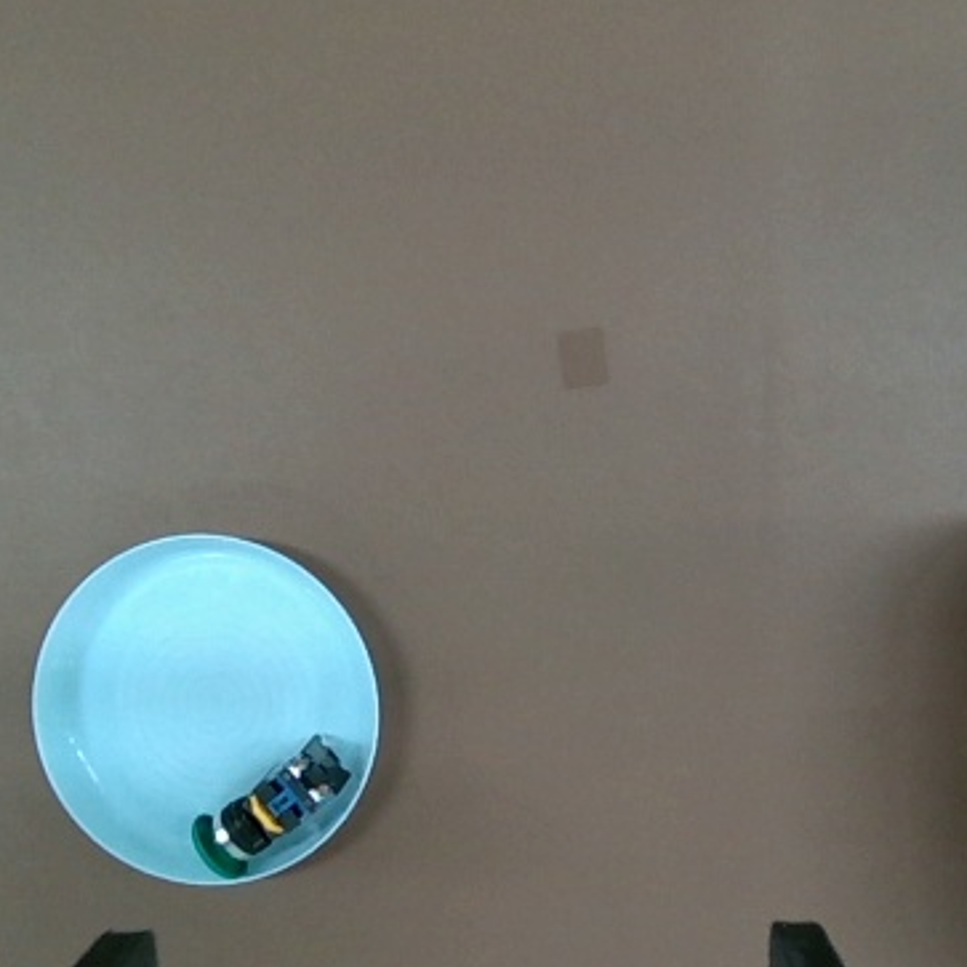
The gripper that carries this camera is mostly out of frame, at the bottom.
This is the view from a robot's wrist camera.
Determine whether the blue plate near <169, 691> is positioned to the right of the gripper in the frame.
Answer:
No.
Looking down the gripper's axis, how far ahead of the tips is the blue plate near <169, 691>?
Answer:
0.383 m.
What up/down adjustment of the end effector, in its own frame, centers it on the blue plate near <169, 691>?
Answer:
Down: 0.044 m.
